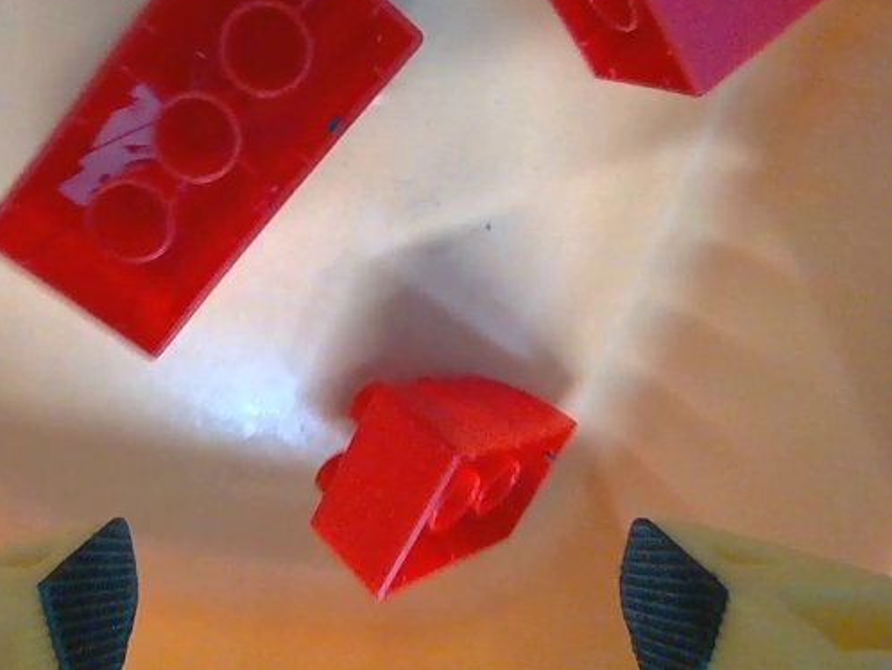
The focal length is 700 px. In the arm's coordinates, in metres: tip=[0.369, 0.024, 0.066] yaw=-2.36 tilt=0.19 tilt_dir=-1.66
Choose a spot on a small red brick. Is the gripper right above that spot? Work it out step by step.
Small red brick: at (437, 475)
Spot straight below the gripper: (349, 430)
Gap right in the image ≈ 0.013 m
Gap up in the image ≈ -0.003 m
Image right, in the arm's axes = (cos(yaw), sin(yaw)) = (cos(-2.36), sin(-2.36)) = (-0.710, -0.704)
Image up, in the arm's axes = (-sin(yaw), cos(yaw)) = (0.704, -0.710)
Move = gap right * image right + gap up * image up = 0.013 * (-0.710, -0.704) + (-0.003) * (0.704, -0.710) = (-0.011, -0.007) m
Target = tip + move = (0.369, 0.024) + (-0.011, -0.007) = (0.358, 0.017) m
Length of the move = sqrt((-0.011)^2 + (-0.007)^2) = 0.013 m
Lined up (within 0.02 m)? 0.013 < 0.02, so yes
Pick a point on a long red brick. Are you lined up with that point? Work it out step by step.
Long red brick: at (199, 137)
Spot straight below the gripper: (349, 430)
Gap right in the image ≈ -0.021 m
Gap up in the image ≈ 0.052 m
Image right, in the arm's axes = (cos(yaw), sin(yaw)) = (cos(-2.36), sin(-2.36)) = (-0.710, -0.704)
Image up, in the arm's axes = (-sin(yaw), cos(yaw)) = (0.704, -0.710)
Move = gap right * image right + gap up * image up = -0.021 * (-0.710, -0.704) + 0.052 * (0.704, -0.710) = (0.052, -0.022) m
Target = tip + move = (0.369, 0.024) + (0.052, -0.022) = (0.421, 0.002) m
Length of the move = sqrt(0.052^2 + (-0.022)^2) = 0.056 m
Lined up (within 0.02 m)? 0.056 >= 0.02, so no
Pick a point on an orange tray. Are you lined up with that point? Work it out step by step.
Orange tray: at (509, 235)
Spot straight below the gripper: (349, 430)
Gap right in the image ≈ 0.033 m
Gap up in the image ≈ 0.029 m
Image right, in the arm's axes = (cos(yaw), sin(yaw)) = (cos(-2.36), sin(-2.36)) = (-0.710, -0.704)
Image up, in the arm's axes = (-sin(yaw), cos(yaw)) = (0.704, -0.710)
Move = gap right * image right + gap up * image up = 0.033 * (-0.710, -0.704) + 0.029 * (0.704, -0.710) = (-0.003, -0.044) m
Target = tip + move = (0.369, 0.024) + (-0.003, -0.044) = (0.366, -0.020) m
Length of the move = sqrt((-0.003)^2 + (-0.044)^2) = 0.044 m
Lined up (within 0.02 m)? 0.044 >= 0.02, so no
